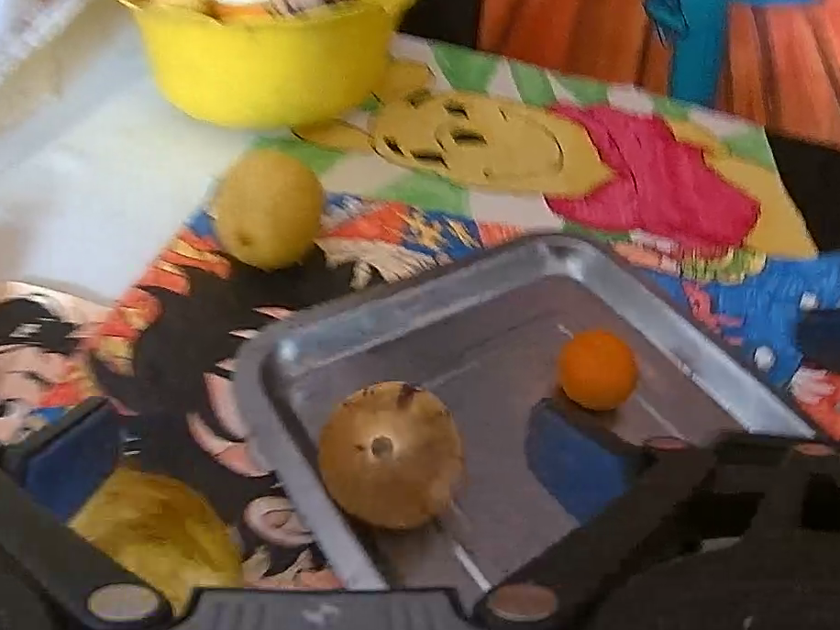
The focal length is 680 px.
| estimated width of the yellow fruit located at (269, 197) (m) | 0.052 |
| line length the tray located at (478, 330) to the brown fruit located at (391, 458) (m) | 0.111 |
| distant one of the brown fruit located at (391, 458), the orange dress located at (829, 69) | orange dress |
